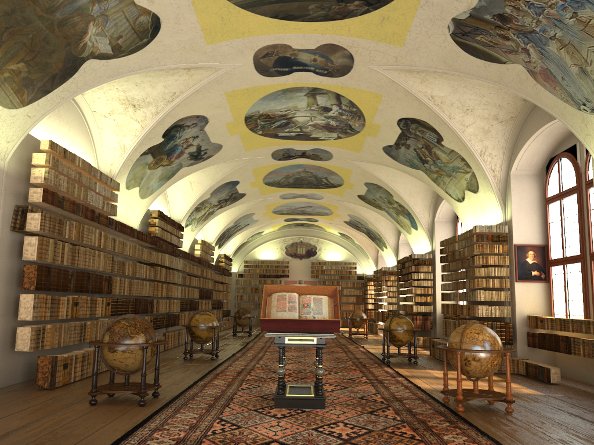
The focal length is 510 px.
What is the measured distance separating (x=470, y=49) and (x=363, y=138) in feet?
23.7

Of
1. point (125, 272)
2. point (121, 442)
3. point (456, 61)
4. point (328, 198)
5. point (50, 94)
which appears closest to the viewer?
point (121, 442)

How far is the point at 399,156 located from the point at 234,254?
2308 centimetres

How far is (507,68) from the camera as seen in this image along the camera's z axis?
10044mm

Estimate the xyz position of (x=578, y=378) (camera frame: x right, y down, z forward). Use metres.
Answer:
(6.58, 3.40, 12.01)

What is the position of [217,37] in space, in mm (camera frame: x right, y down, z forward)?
(-1701, -4159, 10967)

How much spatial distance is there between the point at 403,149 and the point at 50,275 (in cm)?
1121

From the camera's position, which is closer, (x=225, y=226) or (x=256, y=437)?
(x=256, y=437)

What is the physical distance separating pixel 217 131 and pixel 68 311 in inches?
295

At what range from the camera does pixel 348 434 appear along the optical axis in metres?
6.56

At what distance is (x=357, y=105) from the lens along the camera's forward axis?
48.3ft

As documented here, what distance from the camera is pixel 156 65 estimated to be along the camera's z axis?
36.6 ft

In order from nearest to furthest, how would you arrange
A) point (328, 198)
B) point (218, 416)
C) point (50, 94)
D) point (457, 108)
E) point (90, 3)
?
point (218, 416) → point (90, 3) → point (50, 94) → point (457, 108) → point (328, 198)

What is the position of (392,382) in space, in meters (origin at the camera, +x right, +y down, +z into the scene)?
(2.06, 3.22, 11.09)

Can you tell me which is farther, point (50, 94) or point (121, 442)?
point (50, 94)

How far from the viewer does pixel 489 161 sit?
547 inches

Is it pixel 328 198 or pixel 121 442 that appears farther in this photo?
pixel 328 198

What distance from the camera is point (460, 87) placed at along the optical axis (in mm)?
12404

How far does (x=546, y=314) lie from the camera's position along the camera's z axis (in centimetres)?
1338

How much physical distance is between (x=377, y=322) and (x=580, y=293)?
25.6m

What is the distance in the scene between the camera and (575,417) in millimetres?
7928

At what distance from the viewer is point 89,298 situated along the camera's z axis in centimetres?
1208

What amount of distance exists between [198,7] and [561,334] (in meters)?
11.3
